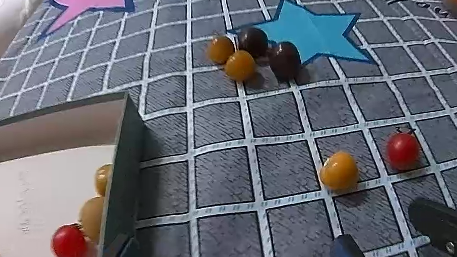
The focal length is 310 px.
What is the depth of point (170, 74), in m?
0.251
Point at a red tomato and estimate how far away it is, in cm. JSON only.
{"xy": [403, 148], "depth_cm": 16.5}
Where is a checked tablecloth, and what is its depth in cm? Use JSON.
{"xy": [232, 215], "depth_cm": 17.3}
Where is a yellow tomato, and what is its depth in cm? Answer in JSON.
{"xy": [338, 170], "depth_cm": 16.3}
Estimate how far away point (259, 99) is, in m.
0.220
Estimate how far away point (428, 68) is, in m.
0.222
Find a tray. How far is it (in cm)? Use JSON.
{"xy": [126, 165], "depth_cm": 17.7}
